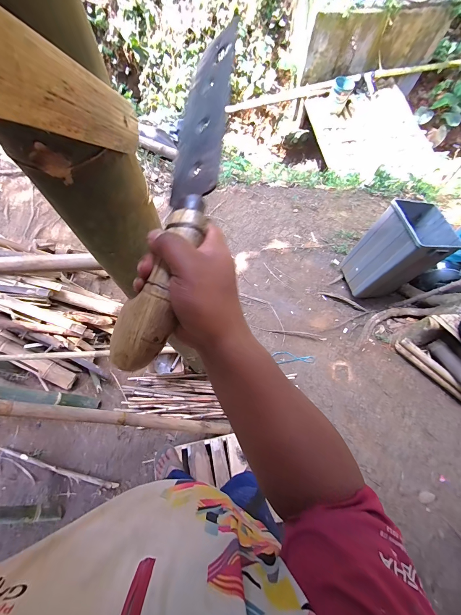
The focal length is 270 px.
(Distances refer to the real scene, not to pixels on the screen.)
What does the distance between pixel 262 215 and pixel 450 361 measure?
5.029 ft

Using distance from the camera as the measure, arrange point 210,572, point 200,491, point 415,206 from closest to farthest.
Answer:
point 210,572 → point 200,491 → point 415,206

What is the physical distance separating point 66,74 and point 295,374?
1606 millimetres

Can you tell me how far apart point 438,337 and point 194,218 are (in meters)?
1.81

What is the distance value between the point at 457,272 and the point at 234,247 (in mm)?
1409

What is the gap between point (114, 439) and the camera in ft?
4.78

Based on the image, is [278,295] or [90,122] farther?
[278,295]

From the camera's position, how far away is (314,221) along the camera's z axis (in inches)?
84.40

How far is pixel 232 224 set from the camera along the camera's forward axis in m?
2.06

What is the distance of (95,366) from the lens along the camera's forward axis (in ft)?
4.91

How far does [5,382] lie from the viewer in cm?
152.6

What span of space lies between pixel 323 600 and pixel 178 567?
117 mm

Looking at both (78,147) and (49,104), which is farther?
(78,147)

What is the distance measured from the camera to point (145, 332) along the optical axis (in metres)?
0.24

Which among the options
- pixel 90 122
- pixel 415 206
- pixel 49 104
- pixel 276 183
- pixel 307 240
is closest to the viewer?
pixel 49 104

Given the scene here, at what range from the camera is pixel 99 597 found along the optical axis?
0.19 metres

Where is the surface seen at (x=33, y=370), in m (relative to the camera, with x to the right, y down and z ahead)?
(-1.034, 0.330, 1.439)

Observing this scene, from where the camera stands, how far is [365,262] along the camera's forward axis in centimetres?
164.4

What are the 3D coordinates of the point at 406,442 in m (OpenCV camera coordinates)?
(0.963, 0.742, 1.501)

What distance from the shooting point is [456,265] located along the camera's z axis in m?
1.80

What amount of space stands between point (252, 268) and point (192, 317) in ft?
5.62

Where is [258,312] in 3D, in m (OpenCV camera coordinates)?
(0.181, 0.031, 1.773)

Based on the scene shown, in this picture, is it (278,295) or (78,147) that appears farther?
(278,295)
